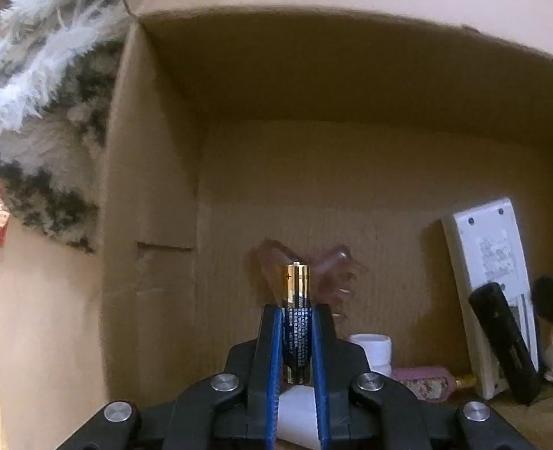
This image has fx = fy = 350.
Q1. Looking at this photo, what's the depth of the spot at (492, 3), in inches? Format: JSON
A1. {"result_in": 4.4}

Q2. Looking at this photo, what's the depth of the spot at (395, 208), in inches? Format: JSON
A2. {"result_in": 7.8}

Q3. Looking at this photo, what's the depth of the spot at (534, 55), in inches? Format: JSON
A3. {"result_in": 3.9}

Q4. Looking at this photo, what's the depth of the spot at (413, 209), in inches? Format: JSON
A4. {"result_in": 7.8}

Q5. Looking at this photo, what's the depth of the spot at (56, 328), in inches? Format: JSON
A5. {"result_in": 8.0}

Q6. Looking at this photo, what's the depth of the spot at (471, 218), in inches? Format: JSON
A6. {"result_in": 6.9}

